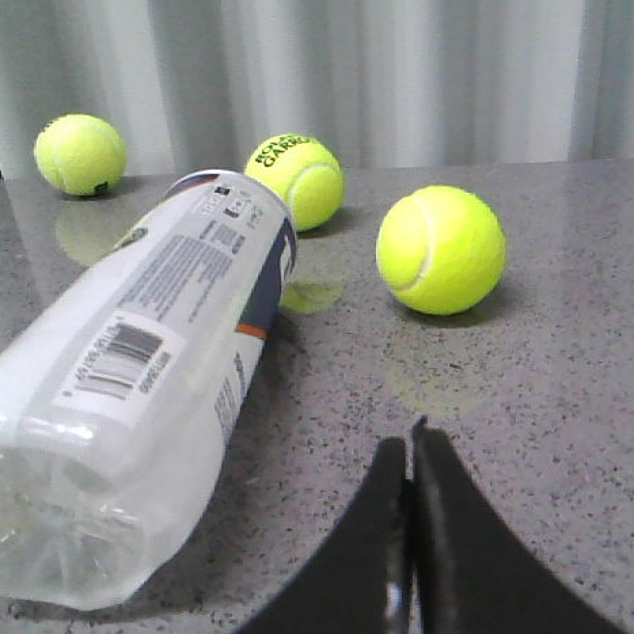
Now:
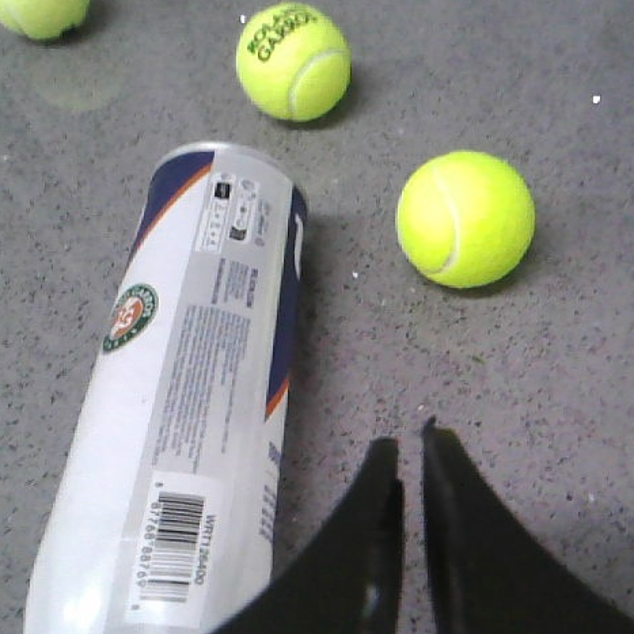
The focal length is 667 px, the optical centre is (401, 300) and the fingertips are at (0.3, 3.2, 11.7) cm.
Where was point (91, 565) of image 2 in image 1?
[33, 359]
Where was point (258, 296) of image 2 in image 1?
[243, 252]
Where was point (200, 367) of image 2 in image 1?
[179, 266]
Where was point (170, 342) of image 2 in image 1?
[153, 250]
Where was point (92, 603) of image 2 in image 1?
[23, 384]
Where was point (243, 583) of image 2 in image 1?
[190, 427]
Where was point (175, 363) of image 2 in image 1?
[156, 259]
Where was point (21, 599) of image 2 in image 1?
out of view
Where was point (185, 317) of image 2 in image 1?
[172, 239]
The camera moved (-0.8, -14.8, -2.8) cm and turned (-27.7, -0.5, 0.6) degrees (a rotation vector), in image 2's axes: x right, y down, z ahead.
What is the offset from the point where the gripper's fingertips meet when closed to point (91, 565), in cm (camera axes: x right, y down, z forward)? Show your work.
Match in image 1: (33, 359)
Lens distortion: small
With the camera's turn undone = (33, 359) rotated by (27.7, 0.5, -0.6) degrees = (11, 27)
Parallax in y = 27 − 565 = -538 px
Pixels from centre = 27 − 300 = -273 px
Depth = (focal length × move down − pixels from centre × move ahead) / parallax = (667 × (-14.8) − (-273) × (-2.8)) / (-538) = (-9871.6 − 764.4) / (-538) = -10636 / (-538) = 19.8 cm
Right of the camera = (x − centre x) × depth / focal length = (91 − 401) × 19.8 / 667 = -9.2 cm
Down from the camera = (y − centre y) × depth / focal length = (565 − 300) × 19.8 / 667 = 7.9 cm
Offset = (right, down, depth) − fingertips = (-9.2, 7.9, 19.8) − (0.3, 3.2, 11.7) = (-9.5, 4.7, 8.1) cm
Is that point where the fingertips would close? no
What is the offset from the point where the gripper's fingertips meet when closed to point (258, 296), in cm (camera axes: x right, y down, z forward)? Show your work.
Match in image 1: (243, 252)
Lens distortion: small
With the camera's turn undone = (243, 252) rotated by (27.7, 0.5, -0.6) degrees = (220, -111)
Parallax in y = -111 − 296 = -407 px
Pixels from centre = -111 − 300 = -411 px
Depth = (focal length × move down − pixels from centre × move ahead) / parallax = (667 × (-14.8) − (-411) × (-2.8)) / (-407) = (-9871.6 − 1150.8) / (-407) = -11022.4 / (-407) = 27.1 cm
Right of the camera = (x − centre x) × depth / focal length = (258 − 401) × 27.1 / 667 = -5.8 cm
Down from the camera = (y − centre y) × depth / focal length = (296 − 300) × 27.1 / 667 = -0.2 cm
Offset = (right, down, depth) − fingertips = (-5.8, -0.2, 27.1) − (0.3, 3.2, 11.7) = (-6.1, -3.4, 15.4) cm
Is that point where the fingertips would close? no
